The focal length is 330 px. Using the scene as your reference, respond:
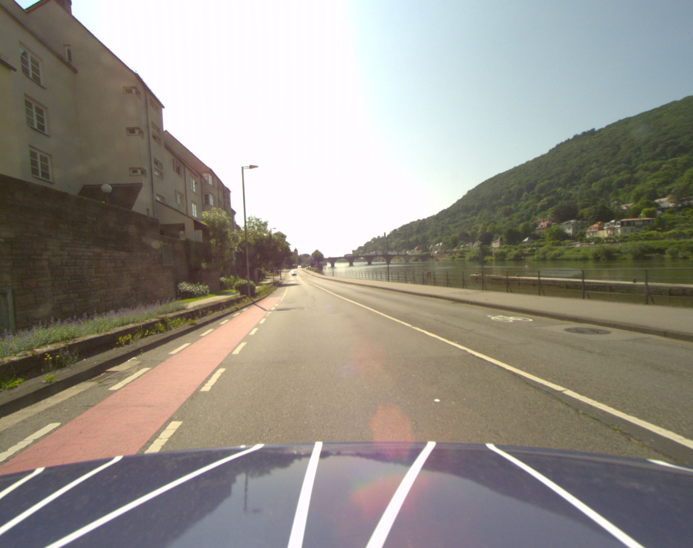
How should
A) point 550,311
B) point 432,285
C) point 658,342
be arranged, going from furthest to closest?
1. point 432,285
2. point 550,311
3. point 658,342

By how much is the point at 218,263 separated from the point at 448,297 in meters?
18.7

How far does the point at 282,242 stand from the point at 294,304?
31433mm

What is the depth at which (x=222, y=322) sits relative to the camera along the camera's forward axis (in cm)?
1121

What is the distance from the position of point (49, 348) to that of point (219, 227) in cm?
2330

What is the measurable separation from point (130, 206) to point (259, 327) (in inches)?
608

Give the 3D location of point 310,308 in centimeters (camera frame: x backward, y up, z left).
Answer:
(-1531, -158, 172)

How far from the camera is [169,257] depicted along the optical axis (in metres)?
17.1

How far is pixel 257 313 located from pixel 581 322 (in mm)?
10973

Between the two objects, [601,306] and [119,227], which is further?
[119,227]

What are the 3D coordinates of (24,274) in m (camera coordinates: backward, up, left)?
(-8.01, 0.00, 8.40)

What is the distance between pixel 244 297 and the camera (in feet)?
60.6

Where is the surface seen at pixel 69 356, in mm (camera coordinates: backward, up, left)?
(-4982, -1328, 4454)

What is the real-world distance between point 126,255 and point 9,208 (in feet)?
16.5

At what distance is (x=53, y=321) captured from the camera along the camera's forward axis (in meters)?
8.84

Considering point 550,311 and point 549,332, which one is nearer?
point 549,332

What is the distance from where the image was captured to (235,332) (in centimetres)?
930

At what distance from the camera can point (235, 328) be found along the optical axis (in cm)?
1001

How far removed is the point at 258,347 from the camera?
7.39 meters

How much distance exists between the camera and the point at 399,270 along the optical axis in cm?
3174

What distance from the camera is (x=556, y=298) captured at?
44.7ft

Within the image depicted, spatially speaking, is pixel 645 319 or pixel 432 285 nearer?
pixel 645 319

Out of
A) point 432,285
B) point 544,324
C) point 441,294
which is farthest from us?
point 432,285
